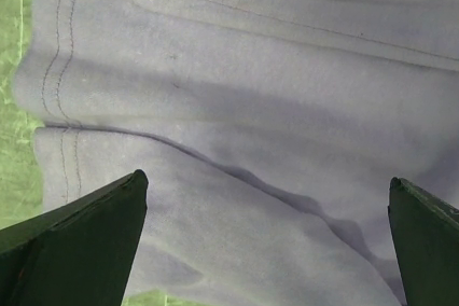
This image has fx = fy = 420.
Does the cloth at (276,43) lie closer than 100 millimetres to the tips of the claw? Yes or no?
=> Yes.
